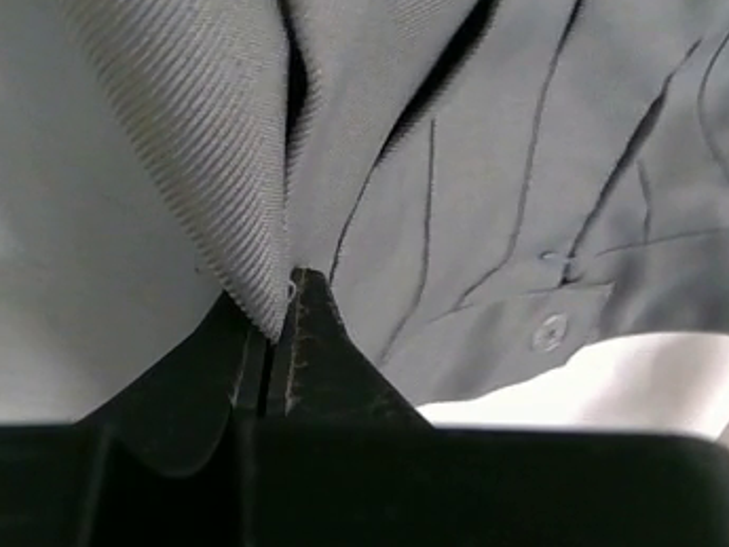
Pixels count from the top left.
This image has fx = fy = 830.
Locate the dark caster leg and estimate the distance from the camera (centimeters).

no dark caster leg in this image

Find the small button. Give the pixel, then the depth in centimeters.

550,332, 31 cm

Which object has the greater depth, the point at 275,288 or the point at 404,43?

point at 404,43

